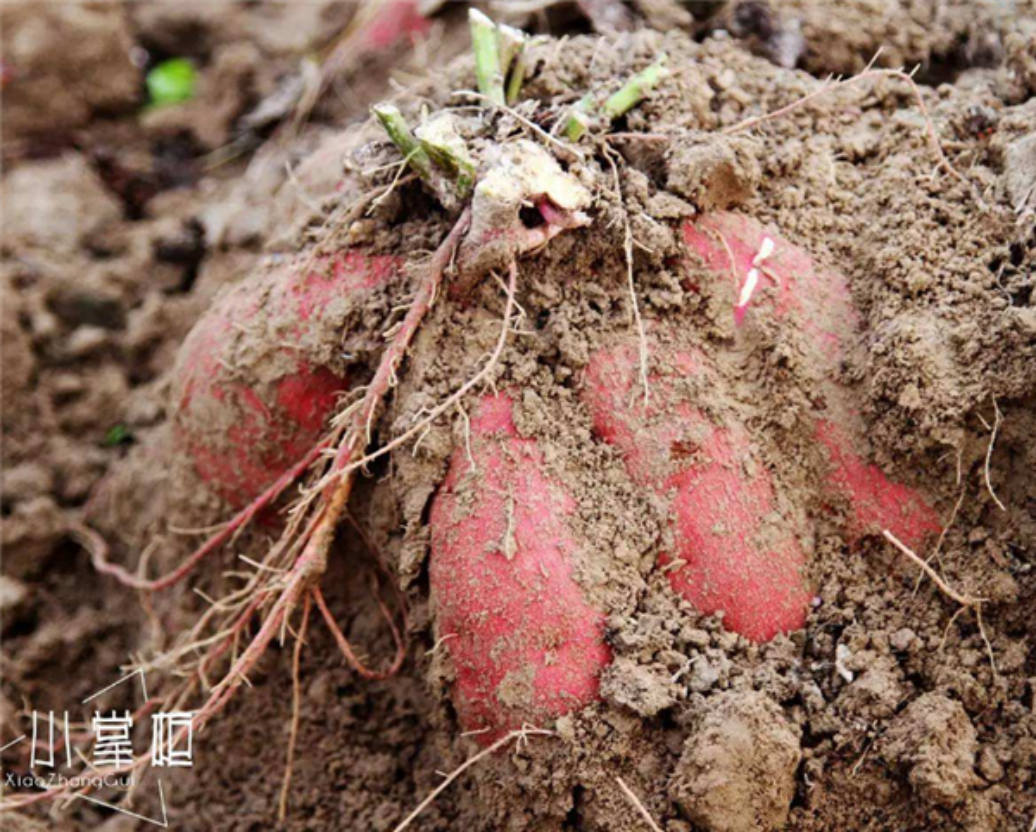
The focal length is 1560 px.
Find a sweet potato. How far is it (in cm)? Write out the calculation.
Position in the image: (510, 584)
Opposite edges: (486, 397), (530, 722)
Apparent span = √((530 - 486)² + (722 - 397)²) = 328 px
Real span ≈ 12.3 cm
Distance from the camera = focal length · real span / apparent span = 1560 · 12.3 / 328 = 58.5 cm
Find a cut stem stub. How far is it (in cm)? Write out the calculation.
Position in the image: (487, 56)
Opposite edges: (477, 9), (496, 102)
Apparent span = √((496 - 477)² + (102 - 9)²) = 95 px
Real span ≈ 3.8 cm
Distance from the camera = focal length · real span / apparent span = 1560 · 3.8 / 95 = 62.4 cm
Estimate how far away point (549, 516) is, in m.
0.589
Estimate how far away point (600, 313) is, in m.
0.616
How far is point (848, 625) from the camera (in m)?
0.589
